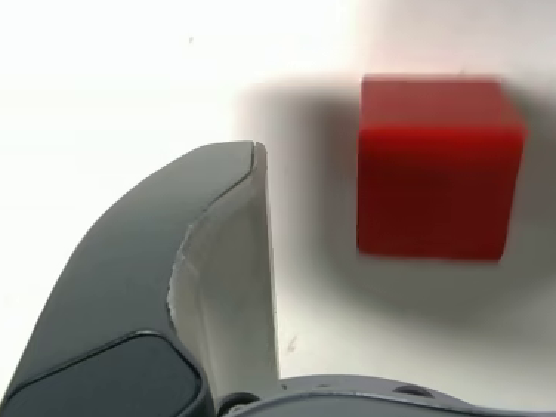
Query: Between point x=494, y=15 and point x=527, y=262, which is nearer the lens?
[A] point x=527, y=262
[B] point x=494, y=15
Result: B
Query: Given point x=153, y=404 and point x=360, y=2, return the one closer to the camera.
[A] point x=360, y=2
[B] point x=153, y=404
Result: B
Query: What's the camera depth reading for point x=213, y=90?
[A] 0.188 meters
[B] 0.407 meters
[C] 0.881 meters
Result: A
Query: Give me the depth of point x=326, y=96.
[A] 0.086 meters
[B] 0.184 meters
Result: B
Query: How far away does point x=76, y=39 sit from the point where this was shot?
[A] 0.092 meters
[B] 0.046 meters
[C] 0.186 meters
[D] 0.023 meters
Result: C
